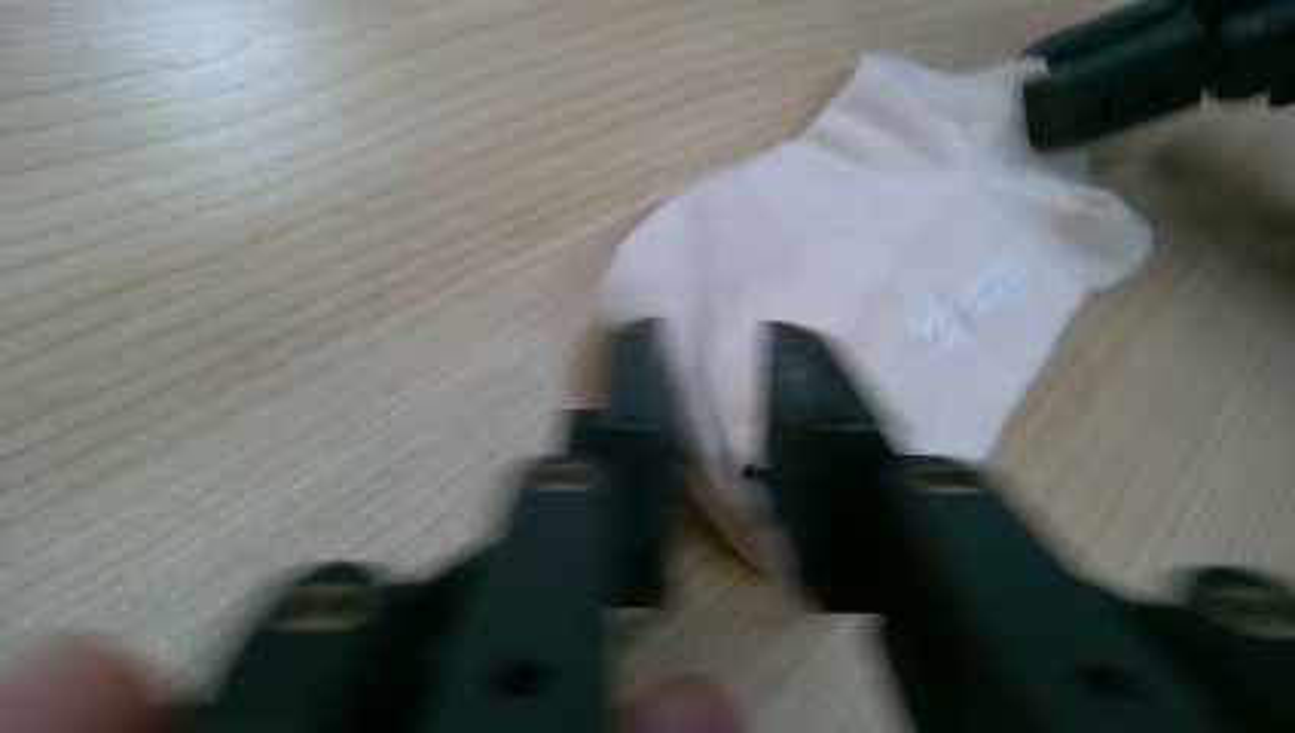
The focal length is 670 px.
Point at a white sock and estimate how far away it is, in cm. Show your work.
Pixel: (902, 236)
Endpoints: (773, 151), (991, 445)
Apparent size = sqrt((991 - 773)^2 + (445 - 151)^2) = 366 px
Physical size: about 8.6 cm
Distance from the camera = focal length * physical size / apparent size = 670 * 8.6 / 366 = 15.7 cm
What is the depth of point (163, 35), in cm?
13.7
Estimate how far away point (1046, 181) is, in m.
0.190
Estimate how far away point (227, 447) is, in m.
0.100
